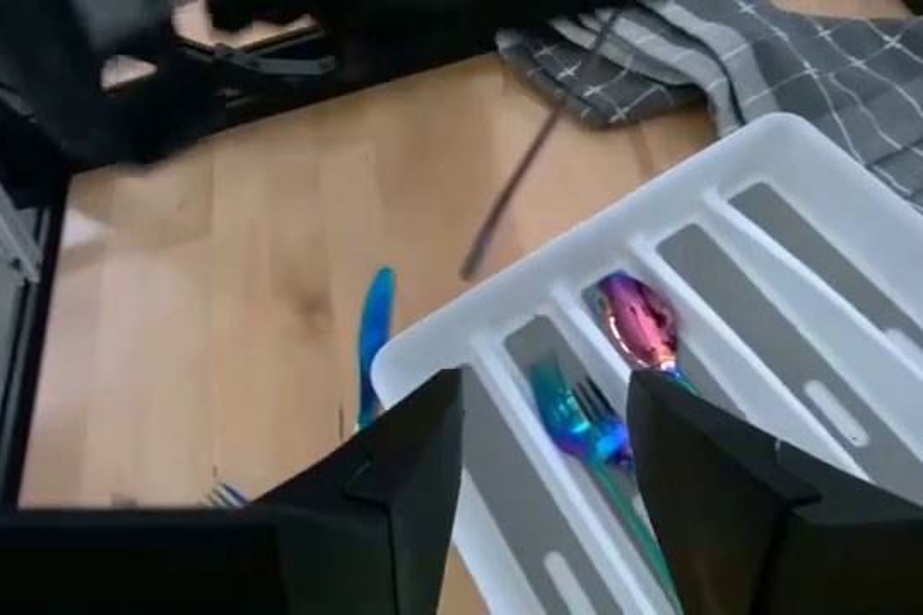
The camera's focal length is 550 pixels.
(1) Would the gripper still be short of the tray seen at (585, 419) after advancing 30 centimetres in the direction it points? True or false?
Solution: False.
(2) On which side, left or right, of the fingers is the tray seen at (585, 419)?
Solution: Right.
